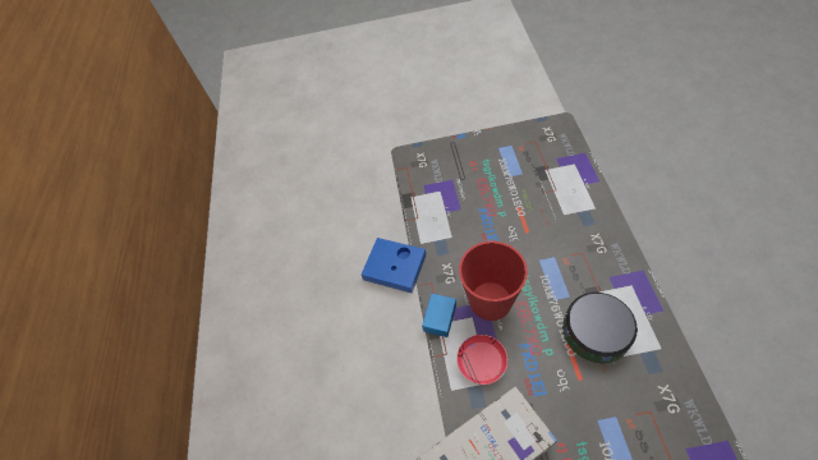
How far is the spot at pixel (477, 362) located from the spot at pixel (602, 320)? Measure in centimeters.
16.5

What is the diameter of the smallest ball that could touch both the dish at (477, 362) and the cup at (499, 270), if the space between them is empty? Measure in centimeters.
2.4

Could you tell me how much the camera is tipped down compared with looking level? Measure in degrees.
57

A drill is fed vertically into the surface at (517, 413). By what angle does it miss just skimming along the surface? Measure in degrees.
90

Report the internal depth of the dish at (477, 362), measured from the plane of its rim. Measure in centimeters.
1.0

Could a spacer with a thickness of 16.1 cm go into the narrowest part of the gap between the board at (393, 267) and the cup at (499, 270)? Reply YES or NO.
NO

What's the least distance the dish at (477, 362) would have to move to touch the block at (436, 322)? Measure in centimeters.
2.2

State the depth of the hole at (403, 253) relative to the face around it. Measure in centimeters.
1.4

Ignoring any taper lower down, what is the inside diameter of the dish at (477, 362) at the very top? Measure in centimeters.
6.2

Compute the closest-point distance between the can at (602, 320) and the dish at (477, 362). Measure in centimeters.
8.0

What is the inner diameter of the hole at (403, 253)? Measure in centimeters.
2.0

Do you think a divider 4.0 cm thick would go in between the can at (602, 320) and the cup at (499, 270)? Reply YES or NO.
YES

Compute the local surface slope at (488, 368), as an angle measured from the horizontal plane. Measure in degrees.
0

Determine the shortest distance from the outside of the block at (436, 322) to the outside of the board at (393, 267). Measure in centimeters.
3.1

